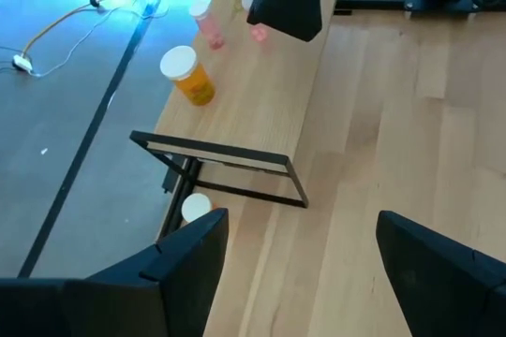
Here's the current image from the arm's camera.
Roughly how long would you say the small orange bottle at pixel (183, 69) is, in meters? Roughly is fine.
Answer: 0.08 meters
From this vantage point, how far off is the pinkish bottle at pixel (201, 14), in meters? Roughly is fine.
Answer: 0.39 meters
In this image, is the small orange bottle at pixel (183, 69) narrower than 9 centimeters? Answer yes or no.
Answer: Yes
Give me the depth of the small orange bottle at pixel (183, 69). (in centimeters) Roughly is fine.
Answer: 36 centimeters
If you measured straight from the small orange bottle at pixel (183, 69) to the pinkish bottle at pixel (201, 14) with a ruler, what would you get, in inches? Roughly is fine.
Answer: 4 inches
